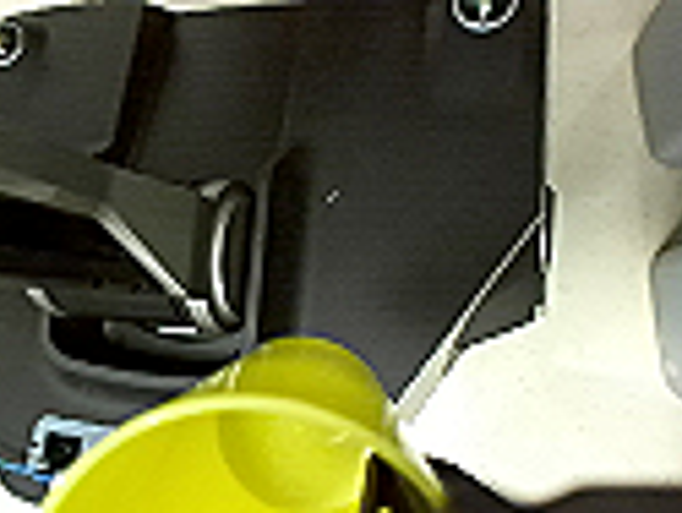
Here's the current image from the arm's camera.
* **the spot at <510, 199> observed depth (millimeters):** 407
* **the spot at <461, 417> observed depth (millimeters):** 676
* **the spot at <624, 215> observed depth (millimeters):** 657
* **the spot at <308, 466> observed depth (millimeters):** 162
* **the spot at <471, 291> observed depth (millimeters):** 395
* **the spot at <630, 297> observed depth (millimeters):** 660
